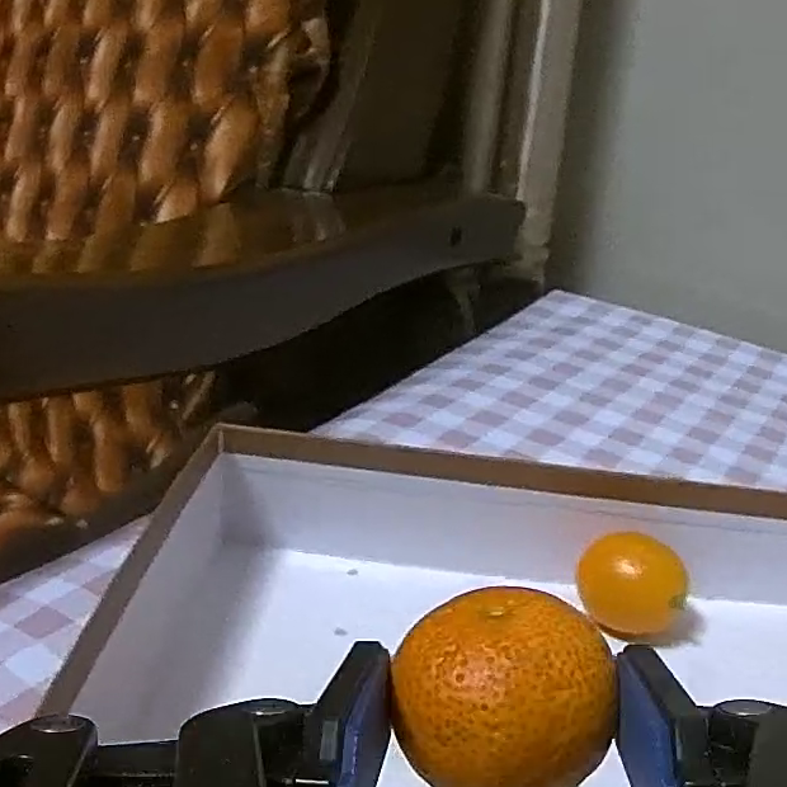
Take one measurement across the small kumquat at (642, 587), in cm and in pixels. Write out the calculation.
True size ≈ 3.6 cm
Opposite edges: (576, 587), (689, 587)
Size in the image = 689 - 576 = 113 px
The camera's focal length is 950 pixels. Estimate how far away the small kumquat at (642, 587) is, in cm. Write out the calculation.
Depth = focal length · true size / size in the image = 950 · 3.6 / 113 = 30.3 cm
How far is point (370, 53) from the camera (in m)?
0.530
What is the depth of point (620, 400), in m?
0.498
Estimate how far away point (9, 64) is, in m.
0.628
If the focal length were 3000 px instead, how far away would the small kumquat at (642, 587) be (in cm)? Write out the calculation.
Depth = focal length · true size / size in the image = 3000 · 3.6 / 113 = 95.6 cm
